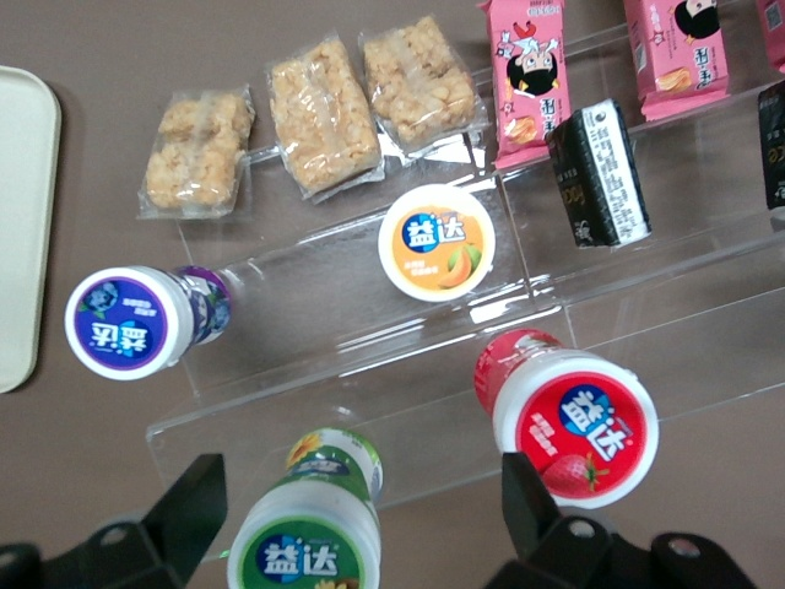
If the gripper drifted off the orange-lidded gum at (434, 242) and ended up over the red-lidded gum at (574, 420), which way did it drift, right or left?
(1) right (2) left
(1) right
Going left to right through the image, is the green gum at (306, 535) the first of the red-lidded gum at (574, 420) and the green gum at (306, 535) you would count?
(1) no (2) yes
(2) yes
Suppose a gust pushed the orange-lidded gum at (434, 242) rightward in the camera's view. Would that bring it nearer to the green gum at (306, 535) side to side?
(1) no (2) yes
(1) no
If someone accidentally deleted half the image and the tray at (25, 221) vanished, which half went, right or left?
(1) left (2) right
(1) left
